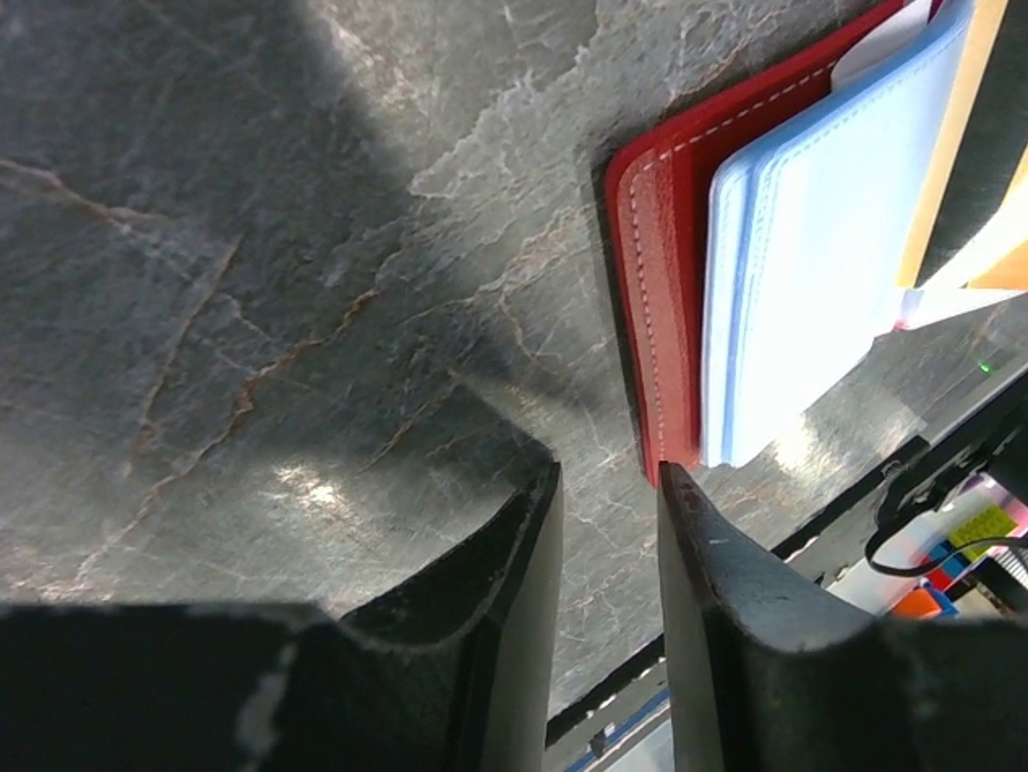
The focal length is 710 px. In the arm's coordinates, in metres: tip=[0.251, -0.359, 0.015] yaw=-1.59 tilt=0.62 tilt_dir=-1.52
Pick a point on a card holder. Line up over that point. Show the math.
Card holder: pixel (660, 171)
Going straight down, the gripper lands at: (589, 449)
Gap right in the image ~ 0.011 m
Gap up in the image ~ 0.067 m
Image right, in the arm's axes = (cos(yaw), sin(yaw)) = (cos(-1.59), sin(-1.59)) = (-0.019, -1.000)
Image up, in the arm's axes = (-sin(yaw), cos(yaw)) = (1.000, -0.019)
Move = gap right * image right + gap up * image up = 0.011 * (-0.019, -1.000) + 0.067 * (1.000, -0.019) = (0.067, -0.012) m
Goal = tip + move = (0.251, -0.359) + (0.067, -0.012) = (0.318, -0.371) m
Distance to move = sqrt(0.067**2 + (-0.012)**2) = 0.068 m
Lined up to begin with (within 0.02 m)? 0.068 >= 0.02, so no
